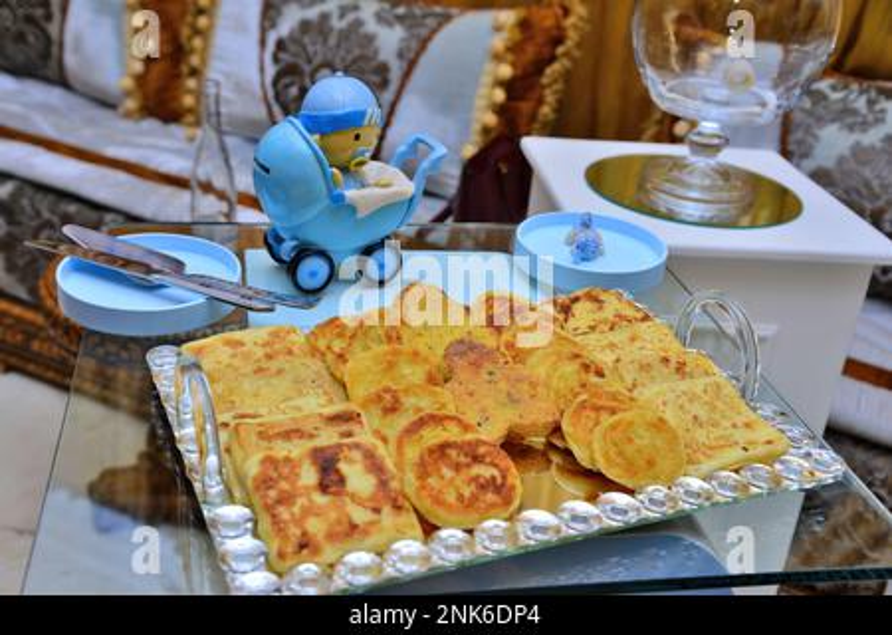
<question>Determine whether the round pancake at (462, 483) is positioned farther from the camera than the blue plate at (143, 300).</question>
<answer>Nope.</answer>
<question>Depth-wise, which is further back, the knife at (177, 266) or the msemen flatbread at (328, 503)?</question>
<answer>knife</answer>
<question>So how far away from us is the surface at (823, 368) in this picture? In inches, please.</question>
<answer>59.6</answer>
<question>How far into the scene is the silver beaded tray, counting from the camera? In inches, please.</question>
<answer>36.1</answer>
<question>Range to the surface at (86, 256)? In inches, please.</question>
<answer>44.8</answer>
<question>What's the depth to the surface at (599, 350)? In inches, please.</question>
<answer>43.6</answer>
